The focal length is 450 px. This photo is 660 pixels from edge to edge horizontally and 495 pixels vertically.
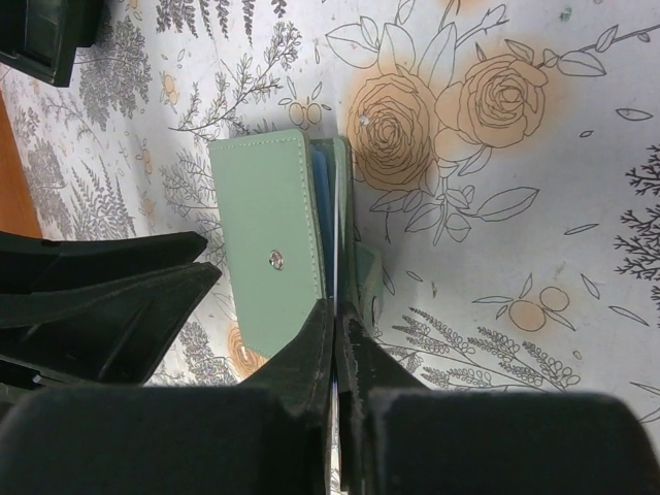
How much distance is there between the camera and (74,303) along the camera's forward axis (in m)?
0.206

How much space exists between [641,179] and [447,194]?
0.183 feet

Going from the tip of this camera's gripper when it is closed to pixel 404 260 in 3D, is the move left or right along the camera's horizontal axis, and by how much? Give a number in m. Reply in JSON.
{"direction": "right", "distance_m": 0.026}

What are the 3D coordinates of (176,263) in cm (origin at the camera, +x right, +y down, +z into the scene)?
(-9.0, 1.0, 26.5)

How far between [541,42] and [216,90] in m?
0.156

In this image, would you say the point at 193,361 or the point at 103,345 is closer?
the point at 103,345

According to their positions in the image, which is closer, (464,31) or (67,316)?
(464,31)

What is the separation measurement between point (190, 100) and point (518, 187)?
18.2 centimetres

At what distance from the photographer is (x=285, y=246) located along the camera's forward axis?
0.184 metres

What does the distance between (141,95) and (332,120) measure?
160mm

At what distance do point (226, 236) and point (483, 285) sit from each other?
0.123 meters

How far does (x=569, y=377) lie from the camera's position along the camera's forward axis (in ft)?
0.447

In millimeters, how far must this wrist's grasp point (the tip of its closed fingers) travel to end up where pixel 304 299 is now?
37

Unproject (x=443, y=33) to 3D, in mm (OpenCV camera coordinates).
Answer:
(35, -65, 136)

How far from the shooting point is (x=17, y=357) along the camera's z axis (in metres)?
0.196

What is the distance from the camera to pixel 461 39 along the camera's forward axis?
132 millimetres

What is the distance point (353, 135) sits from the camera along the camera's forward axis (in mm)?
171

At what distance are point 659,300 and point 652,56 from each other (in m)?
0.061

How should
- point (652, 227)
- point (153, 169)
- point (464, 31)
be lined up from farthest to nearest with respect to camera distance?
point (153, 169) → point (464, 31) → point (652, 227)

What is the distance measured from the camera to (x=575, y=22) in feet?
0.364

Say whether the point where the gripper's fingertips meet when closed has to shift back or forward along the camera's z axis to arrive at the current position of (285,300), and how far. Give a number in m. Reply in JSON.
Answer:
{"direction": "forward", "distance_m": 0.046}

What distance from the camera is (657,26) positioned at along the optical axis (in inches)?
3.95

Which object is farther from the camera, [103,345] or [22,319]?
[103,345]

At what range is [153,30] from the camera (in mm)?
250

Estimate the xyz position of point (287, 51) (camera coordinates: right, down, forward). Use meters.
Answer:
(-0.017, -0.080, 0.183)

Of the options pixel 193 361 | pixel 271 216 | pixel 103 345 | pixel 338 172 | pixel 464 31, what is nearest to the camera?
pixel 464 31

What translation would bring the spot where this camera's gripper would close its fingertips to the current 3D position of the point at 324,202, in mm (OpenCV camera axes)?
(-4, -37, 19)
